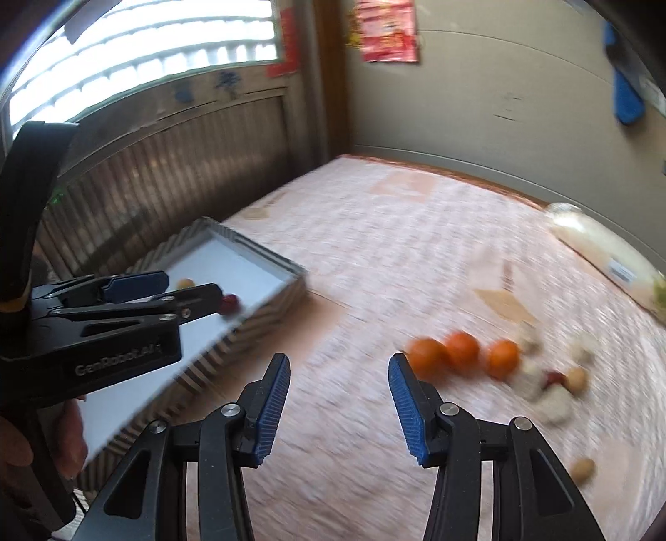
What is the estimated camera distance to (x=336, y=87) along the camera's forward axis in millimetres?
579

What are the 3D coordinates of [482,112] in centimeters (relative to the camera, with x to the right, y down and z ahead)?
(39.0, -48.3, 45.9)

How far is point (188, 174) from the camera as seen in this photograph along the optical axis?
407 millimetres

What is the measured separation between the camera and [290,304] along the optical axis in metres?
0.236

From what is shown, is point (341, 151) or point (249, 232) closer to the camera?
point (249, 232)

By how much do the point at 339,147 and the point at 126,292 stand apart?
759mm

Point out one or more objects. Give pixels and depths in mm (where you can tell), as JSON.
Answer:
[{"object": "small red fruit", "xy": [229, 303], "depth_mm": 241}, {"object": "tan round fruit", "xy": [185, 283]}, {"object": "lone tan fruit", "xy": [583, 469]}]

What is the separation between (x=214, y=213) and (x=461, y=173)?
0.569m

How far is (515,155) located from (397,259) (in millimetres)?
566

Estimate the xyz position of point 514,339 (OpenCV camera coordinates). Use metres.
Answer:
(0.172, 0.042, 0.199)

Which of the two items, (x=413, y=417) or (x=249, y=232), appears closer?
(x=413, y=417)

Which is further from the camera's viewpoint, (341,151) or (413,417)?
(341,151)

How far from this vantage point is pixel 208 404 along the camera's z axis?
18.3 cm

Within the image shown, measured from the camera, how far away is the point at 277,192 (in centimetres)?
46.6

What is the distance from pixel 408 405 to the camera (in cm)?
8.3

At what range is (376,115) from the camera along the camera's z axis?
633 mm

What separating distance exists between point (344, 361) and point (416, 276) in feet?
0.416

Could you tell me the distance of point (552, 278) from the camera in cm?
24.9
